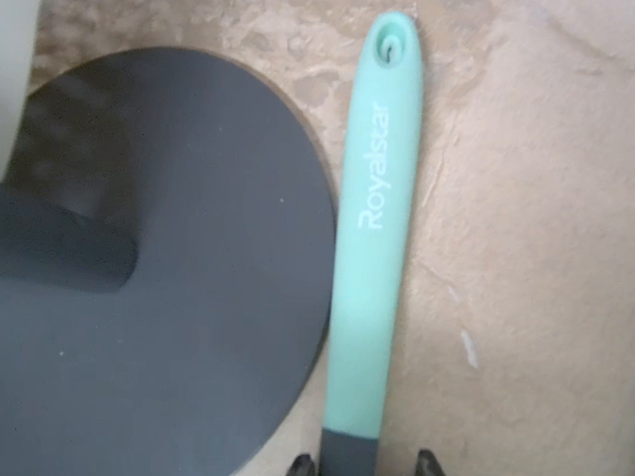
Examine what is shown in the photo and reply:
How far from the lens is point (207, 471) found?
0.350ft

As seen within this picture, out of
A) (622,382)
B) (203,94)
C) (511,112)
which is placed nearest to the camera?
(622,382)

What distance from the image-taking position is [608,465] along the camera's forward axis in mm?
83

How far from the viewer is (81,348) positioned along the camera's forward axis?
0.12 metres

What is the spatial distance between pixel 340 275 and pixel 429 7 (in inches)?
3.50

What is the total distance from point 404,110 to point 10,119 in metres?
0.10

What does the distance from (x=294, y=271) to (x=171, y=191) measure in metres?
0.05

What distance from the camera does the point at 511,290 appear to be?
0.324 feet

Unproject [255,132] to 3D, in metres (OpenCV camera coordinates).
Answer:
(-0.018, -0.031, 0.127)

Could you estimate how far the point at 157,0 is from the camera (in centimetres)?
15.6

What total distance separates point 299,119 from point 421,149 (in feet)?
0.13

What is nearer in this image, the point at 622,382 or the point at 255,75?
the point at 622,382

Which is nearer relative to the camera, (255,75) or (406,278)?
(406,278)

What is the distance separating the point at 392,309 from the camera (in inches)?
3.83

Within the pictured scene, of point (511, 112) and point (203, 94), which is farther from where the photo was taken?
point (203, 94)

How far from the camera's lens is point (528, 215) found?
0.336 ft

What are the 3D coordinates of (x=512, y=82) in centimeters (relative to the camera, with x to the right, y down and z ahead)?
(6.0, -4.4, 11.3)

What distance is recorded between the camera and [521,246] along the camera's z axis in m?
0.10

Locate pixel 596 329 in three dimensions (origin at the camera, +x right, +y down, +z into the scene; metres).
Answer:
(0.073, 0.022, 0.091)

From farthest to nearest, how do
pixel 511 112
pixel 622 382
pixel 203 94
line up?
pixel 203 94, pixel 511 112, pixel 622 382

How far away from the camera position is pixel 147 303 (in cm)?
12.1

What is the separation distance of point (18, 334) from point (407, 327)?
4.70 inches

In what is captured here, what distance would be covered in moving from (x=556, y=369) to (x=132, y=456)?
0.386 ft
